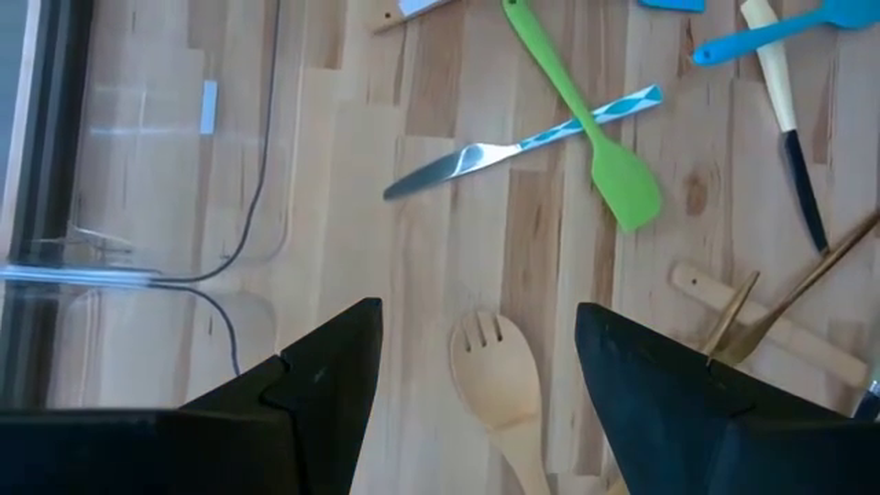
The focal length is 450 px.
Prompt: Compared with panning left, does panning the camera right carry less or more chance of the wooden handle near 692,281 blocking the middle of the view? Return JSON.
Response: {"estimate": "more"}

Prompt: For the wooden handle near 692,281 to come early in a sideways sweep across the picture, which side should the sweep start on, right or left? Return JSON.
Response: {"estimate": "right"}

